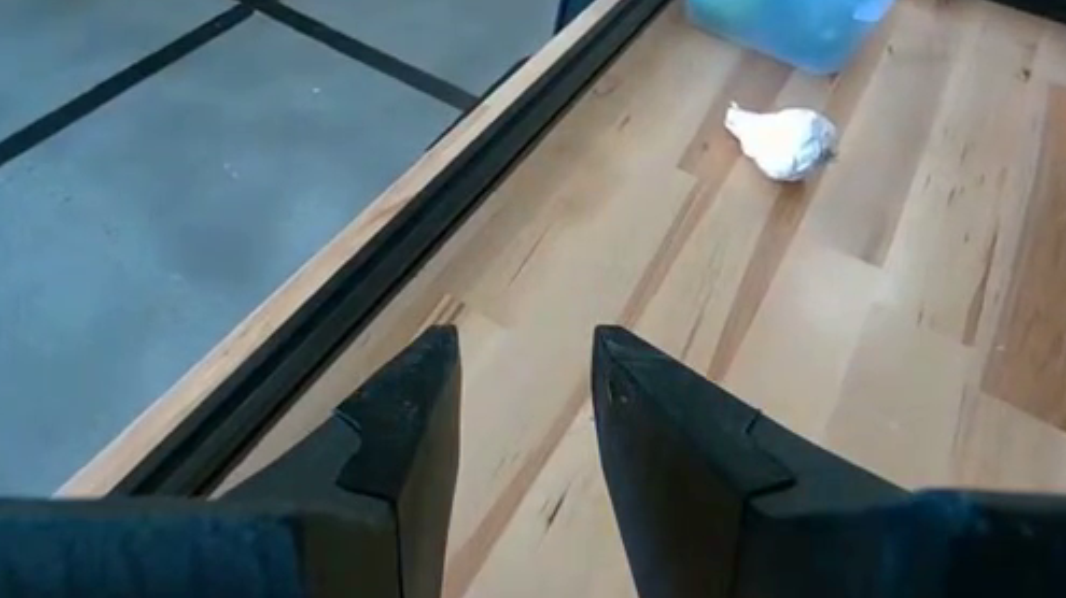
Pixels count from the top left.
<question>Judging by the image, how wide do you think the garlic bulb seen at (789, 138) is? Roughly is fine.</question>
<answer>5cm wide.</answer>
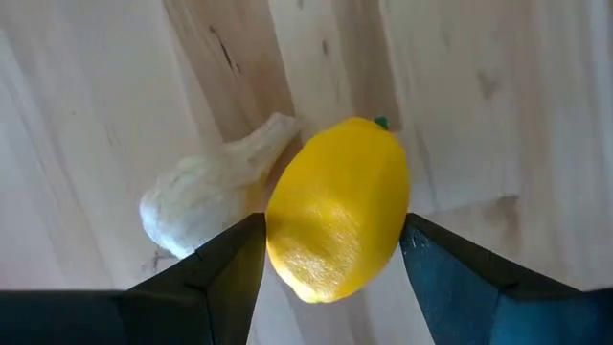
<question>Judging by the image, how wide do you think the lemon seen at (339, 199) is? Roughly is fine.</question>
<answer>4cm wide.</answer>
